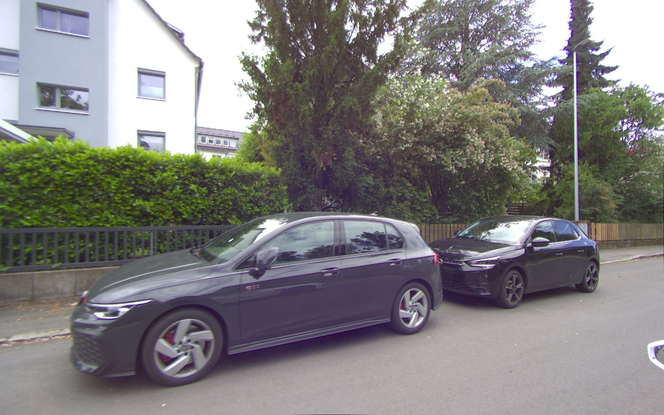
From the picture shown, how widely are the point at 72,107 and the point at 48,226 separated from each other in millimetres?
11719

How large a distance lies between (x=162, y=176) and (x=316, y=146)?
10.0ft

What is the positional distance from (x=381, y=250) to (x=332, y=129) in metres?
3.53

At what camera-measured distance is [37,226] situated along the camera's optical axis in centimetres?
519

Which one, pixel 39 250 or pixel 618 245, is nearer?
pixel 39 250

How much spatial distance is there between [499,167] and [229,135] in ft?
133

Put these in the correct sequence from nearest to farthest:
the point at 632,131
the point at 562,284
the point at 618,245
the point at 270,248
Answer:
the point at 270,248, the point at 562,284, the point at 618,245, the point at 632,131

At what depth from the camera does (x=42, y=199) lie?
206 inches

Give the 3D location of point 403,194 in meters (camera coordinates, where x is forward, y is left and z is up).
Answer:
(9.19, -1.87, 0.40)

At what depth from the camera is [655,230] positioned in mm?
17175

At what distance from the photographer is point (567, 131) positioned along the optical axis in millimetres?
17925

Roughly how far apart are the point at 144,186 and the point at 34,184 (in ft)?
4.78

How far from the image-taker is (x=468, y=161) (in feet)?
30.0

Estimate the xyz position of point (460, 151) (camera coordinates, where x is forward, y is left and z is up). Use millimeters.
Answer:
(9133, -3390, 1502)

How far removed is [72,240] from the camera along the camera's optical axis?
5285 mm

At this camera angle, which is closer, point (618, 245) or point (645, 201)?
point (618, 245)

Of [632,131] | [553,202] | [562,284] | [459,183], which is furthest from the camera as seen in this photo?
[553,202]

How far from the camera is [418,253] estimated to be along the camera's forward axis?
435cm

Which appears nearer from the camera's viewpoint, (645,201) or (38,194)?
(38,194)

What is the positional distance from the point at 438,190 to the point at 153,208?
8.44 m

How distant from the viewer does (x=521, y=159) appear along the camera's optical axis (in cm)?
1114

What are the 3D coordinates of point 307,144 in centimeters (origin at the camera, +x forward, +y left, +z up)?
(702, 56, 131)

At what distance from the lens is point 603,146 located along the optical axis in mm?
16810
